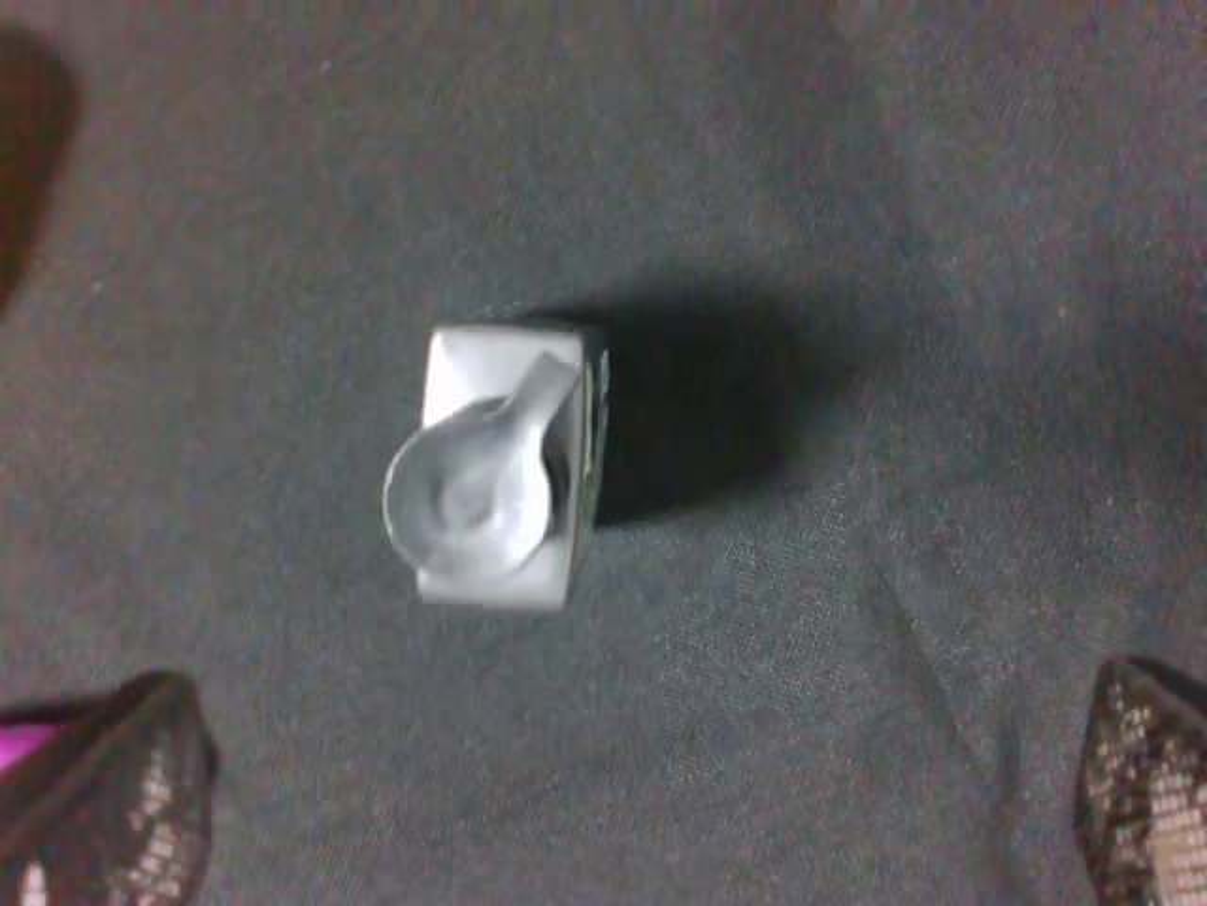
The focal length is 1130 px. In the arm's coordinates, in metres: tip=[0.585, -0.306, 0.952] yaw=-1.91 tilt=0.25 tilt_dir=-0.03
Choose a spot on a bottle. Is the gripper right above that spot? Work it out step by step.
Bottle: at (495, 474)
Where the gripper would land: (670, 447)
Error right in the image ≈ -0.030 m
Error up in the image ≈ 0.014 m, ignoring height (the point only appears below the landing spot because of the viewpoint)
Image right, in the arm's axes = (cos(yaw), sin(yaw)) = (cos(-1.91), sin(-1.91)) = (-0.333, -0.943)
Image up, in the arm's axes = (-sin(yaw), cos(yaw)) = (0.943, -0.333)
Move = error right × image right + error up × image up = -0.030 × (-0.333, -0.943) + 0.014 × (0.943, -0.333) = (0.023, 0.024) m
Goal = tip + move = (0.585, -0.306) + (0.023, 0.024) = (0.608, -0.282) m
Length of the move = √(0.023² + 0.024²) = 0.033 m
Lined up (within 0.02 m)? 0.033 ≥ 0.02, so no
